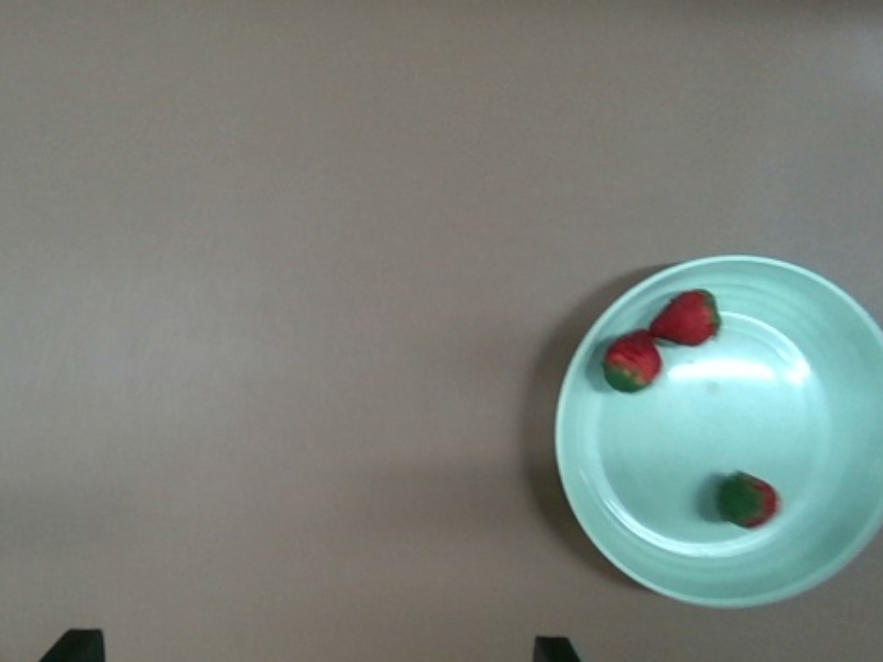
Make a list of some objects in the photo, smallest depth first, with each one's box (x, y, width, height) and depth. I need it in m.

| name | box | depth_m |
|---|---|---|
| red strawberry | [649, 289, 71, 56] | 0.400 |
| red strawberry | [604, 330, 58, 62] | 0.400 |
| red strawberry | [718, 473, 62, 56] | 0.408 |

